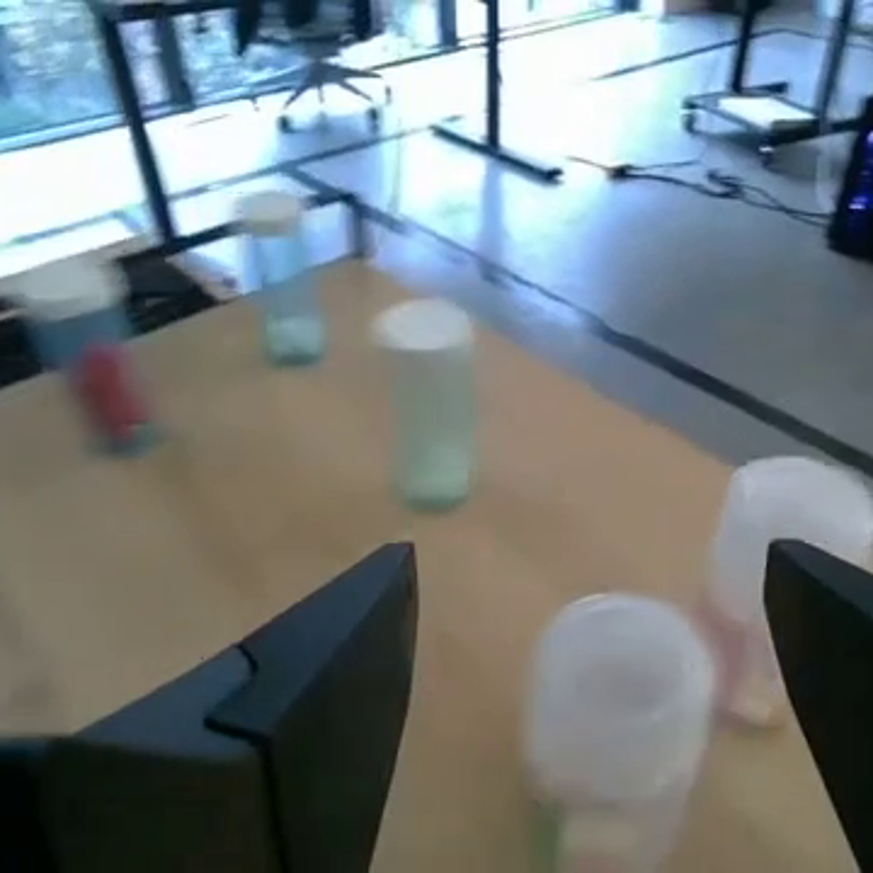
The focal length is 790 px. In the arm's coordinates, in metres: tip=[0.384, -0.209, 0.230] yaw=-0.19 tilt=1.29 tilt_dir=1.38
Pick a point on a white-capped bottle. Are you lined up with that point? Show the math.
White-capped bottle: pixel (614, 704)
Where the gripper would land if it went straight down: (593, 729)
Error right in the picture ≈ 0.004 m
Error up in the picture ≈ 0.004 m
Picture right, in the arm's axes = (cos(yaw), sin(yaw)) = (cos(-0.19), sin(-0.19)) = (0.982, -0.189)
Picture up, in the arm's axes = (-sin(yaw), cos(yaw)) = (0.189, 0.982)
Move = error right × picture right + error up × picture up = 0.004 × (0.982, -0.189) + 0.004 × (0.189, 0.982) = (0.005, 0.003) m
Target = tip + move = (0.384, -0.209) + (0.005, 0.003) = (0.389, -0.206) m
Length of the move = √(0.005² + 0.003²) = 0.006 m
Lined up (within 0.02 m)? 0.006 < 0.02, so yes
